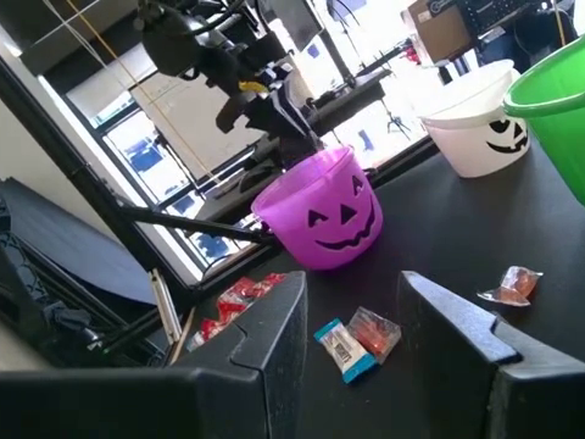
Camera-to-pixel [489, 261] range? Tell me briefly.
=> Depth: 0.38m.
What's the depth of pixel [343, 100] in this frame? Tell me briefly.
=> Somewhere near 1.21m.
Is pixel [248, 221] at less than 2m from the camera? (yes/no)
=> Yes
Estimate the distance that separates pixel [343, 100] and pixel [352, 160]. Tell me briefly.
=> approx 0.73m
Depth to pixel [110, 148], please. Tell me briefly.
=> 3.58m.
